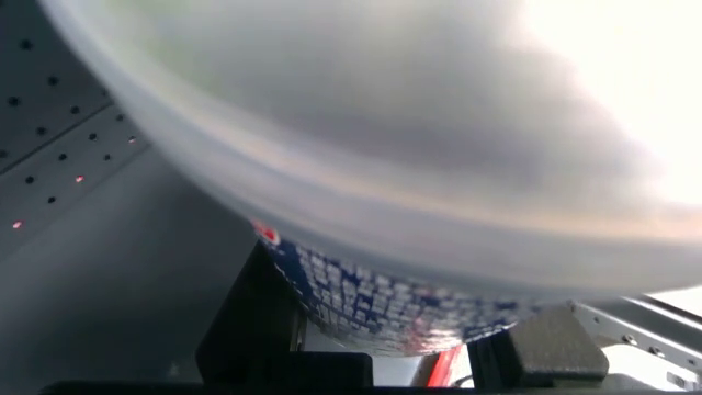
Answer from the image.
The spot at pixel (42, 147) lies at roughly 24.5 centimetres from the camera.
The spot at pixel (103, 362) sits 22.1 centimetres from the camera.
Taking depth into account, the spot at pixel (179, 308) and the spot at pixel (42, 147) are 14.6 centimetres apart.
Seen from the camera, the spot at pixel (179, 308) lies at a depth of 25.2 centimetres.
